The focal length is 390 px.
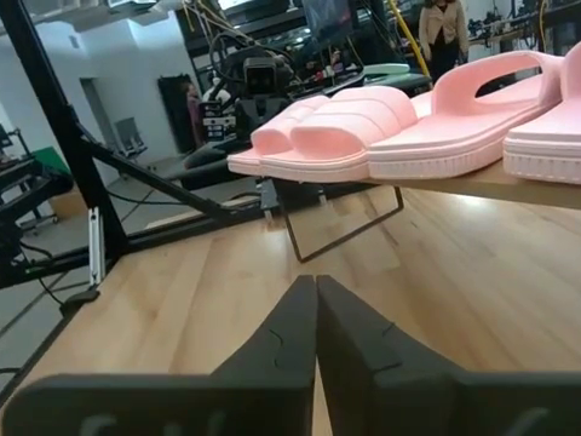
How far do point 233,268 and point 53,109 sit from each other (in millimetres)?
431

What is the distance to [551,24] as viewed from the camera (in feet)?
11.42

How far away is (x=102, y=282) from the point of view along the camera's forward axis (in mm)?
684

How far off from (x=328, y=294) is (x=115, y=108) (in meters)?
4.89

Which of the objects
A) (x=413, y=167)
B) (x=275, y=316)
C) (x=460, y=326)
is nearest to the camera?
(x=275, y=316)

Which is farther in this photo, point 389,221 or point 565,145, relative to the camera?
point 389,221

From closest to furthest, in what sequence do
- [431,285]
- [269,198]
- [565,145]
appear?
[565,145]
[431,285]
[269,198]

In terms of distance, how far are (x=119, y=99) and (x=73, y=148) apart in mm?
4166

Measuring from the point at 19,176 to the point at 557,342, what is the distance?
952 millimetres

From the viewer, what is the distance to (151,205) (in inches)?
32.85

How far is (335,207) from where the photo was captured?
69.6 centimetres

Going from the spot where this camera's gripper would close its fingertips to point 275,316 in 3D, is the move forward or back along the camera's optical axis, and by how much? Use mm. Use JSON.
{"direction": "back", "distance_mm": 32}

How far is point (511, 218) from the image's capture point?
502mm

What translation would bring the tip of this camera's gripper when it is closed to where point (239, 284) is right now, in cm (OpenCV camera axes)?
(-7.9, 7.3, 43.2)

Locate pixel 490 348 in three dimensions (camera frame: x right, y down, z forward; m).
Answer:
(0.164, 0.107, 0.322)

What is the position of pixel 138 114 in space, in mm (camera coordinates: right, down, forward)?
(-1761, -1199, 4459)

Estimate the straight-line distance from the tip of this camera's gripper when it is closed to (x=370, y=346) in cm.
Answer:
4.4

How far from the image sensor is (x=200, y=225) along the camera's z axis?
2.588ft

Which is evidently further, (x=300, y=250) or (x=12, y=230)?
(x=12, y=230)

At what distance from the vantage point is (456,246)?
18.88 inches

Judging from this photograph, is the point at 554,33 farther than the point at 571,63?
Yes

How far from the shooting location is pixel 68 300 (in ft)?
2.06

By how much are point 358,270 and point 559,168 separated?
0.30 meters

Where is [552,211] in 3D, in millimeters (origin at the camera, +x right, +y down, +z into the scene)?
(325, -8, 490)

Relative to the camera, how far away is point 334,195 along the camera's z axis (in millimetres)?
758

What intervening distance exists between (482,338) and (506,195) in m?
0.15

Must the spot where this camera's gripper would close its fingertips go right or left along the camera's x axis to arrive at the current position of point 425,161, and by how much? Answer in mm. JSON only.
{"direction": "right", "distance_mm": 85}
